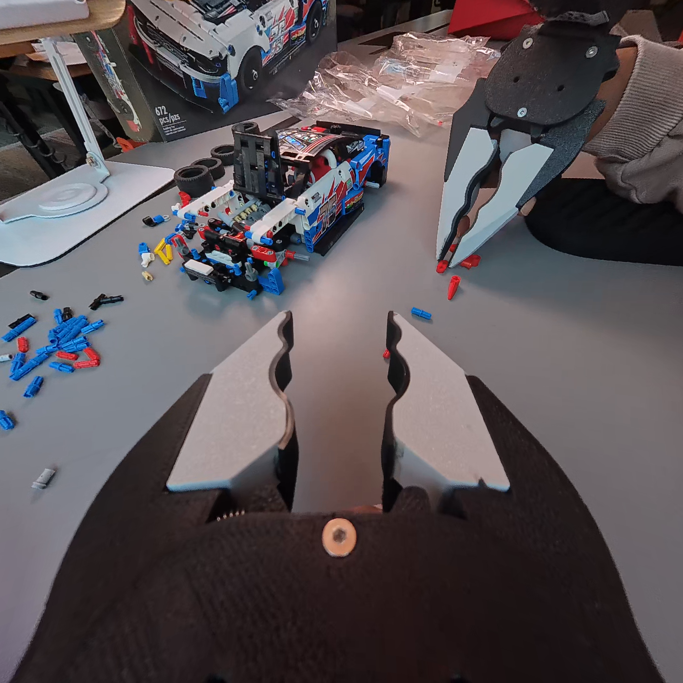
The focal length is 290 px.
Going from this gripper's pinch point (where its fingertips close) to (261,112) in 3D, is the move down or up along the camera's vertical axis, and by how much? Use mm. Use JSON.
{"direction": "up", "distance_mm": 422}

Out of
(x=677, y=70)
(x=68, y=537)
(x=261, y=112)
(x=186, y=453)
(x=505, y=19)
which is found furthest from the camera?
(x=505, y=19)

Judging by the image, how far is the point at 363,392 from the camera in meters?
0.19

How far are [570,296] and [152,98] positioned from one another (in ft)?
2.03

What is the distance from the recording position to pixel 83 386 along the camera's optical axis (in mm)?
199

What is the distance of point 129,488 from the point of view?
61 millimetres

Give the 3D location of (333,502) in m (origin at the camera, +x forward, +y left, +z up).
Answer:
(0.152, 0.004, -0.085)

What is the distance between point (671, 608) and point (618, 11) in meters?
0.31

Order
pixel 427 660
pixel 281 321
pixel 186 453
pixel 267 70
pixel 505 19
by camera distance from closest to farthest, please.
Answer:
1. pixel 427 660
2. pixel 186 453
3. pixel 281 321
4. pixel 267 70
5. pixel 505 19

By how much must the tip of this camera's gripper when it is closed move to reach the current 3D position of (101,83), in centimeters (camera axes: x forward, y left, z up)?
(27.9, 36.1, 37.4)

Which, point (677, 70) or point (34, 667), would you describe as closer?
point (34, 667)

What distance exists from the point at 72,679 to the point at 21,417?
0.23m

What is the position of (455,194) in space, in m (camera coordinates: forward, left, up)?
(0.239, -0.095, 0.122)

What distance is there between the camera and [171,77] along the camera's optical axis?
43.9 cm

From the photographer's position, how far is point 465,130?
0.748 feet

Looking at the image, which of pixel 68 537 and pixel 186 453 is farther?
pixel 68 537

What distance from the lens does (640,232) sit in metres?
0.25

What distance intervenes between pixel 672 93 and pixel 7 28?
1.760ft

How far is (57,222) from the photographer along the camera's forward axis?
12.89 inches

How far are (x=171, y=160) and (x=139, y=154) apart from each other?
0.07 m

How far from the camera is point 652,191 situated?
0.853 feet

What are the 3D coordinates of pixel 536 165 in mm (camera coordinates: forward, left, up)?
(208, -141, 127)

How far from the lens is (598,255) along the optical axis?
25.9 centimetres

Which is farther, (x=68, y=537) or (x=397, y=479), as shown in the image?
(x=68, y=537)

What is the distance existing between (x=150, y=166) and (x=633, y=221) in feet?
1.92

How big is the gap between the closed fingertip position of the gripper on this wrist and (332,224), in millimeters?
180

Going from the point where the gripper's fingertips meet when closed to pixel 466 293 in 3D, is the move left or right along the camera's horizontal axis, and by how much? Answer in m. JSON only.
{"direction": "right", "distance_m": 0.106}
